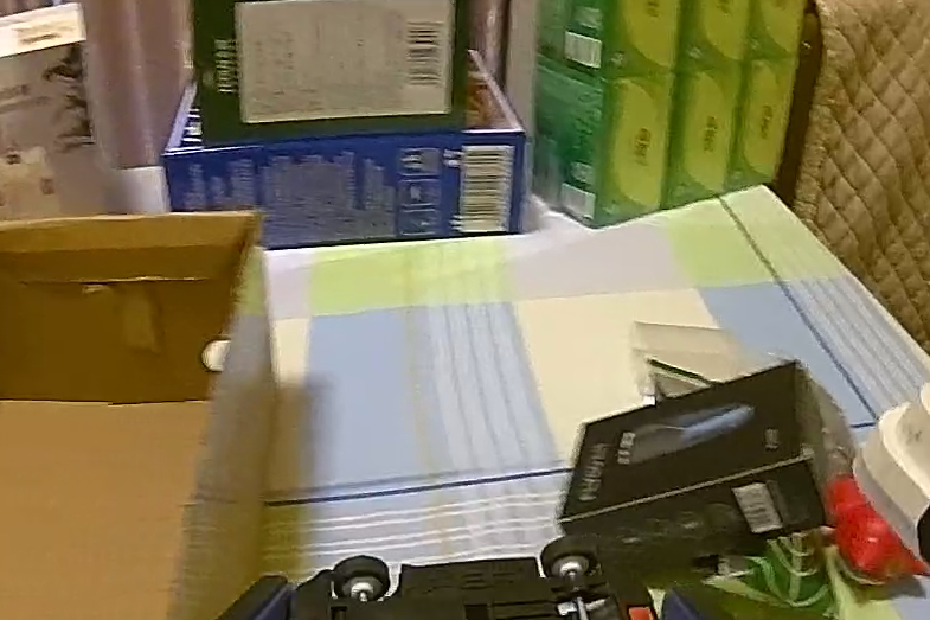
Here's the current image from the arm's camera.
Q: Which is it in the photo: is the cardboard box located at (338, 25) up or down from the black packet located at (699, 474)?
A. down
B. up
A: B
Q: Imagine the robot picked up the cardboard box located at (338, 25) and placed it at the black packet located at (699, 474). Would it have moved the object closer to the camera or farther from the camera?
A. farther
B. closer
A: B
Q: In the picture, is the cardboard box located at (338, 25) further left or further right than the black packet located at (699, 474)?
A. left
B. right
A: A
